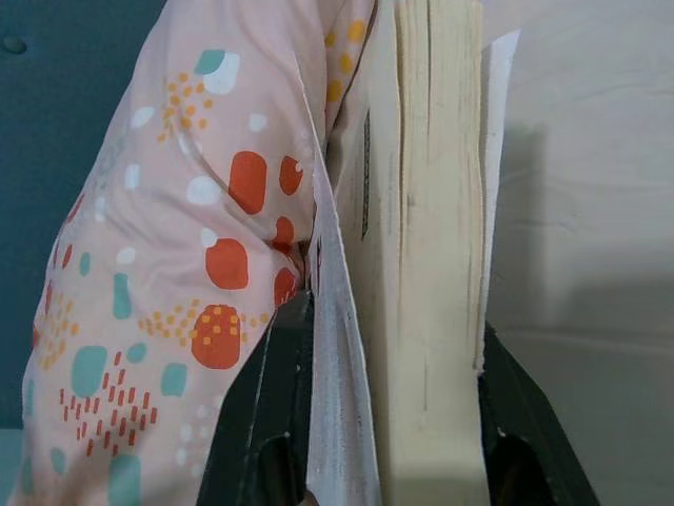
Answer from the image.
(1) Between the point at (631,131) and the point at (283,64), which is nearer the lens?
Solution: The point at (631,131) is closest.
(2) Do you think the point at (411,311) or the point at (155,85) is closer to the camera?
Solution: It's the point at (411,311).
(3) Camera distance of the point at (567,267)? I need it in cm.
Solution: Depth: 14.5 cm.
(4) farther from camera: the point at (251,382) or the point at (99,461)?
Solution: The point at (99,461) is further.
(5) What is the distance between the point at (251,382) and the point at (567,267), measured point to point? I need it in cm.
Solution: approx 11.7 cm
